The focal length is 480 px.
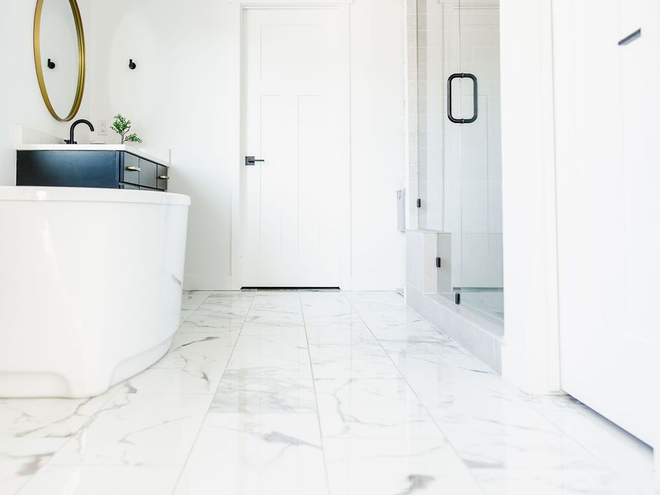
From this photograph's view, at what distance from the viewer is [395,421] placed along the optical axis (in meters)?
1.14

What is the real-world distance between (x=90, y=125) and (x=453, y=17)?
2.15 metres

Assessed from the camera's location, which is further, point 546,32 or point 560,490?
point 546,32

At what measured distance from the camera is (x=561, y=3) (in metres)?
1.30

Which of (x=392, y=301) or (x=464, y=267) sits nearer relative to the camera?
(x=464, y=267)

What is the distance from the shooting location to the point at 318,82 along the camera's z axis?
3.45 m

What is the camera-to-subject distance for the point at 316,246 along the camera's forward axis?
3.49 m

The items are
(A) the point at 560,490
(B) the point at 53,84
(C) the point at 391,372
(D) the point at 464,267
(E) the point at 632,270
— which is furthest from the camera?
(B) the point at 53,84

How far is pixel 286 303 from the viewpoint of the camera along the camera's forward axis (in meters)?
2.88

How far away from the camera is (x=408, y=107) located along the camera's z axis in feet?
9.35

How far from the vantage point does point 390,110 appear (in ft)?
11.3

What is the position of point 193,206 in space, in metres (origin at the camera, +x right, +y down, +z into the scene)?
(-0.98, -0.29, 3.38)

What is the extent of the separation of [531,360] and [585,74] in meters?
0.76

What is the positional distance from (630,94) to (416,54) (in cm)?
202

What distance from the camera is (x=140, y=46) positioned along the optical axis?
3.35 meters

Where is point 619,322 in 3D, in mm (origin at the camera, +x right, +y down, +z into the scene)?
(654, 169, 1081)

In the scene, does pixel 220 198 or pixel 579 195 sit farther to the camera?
pixel 220 198

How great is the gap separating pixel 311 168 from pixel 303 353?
198 cm

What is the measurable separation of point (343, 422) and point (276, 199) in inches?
97.9

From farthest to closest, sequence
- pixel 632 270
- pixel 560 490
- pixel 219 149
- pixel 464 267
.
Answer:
pixel 219 149
pixel 464 267
pixel 632 270
pixel 560 490

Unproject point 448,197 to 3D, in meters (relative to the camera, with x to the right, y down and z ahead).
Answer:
(0.58, -0.25, 2.34)

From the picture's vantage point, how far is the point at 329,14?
344 centimetres

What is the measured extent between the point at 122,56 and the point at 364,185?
1936mm
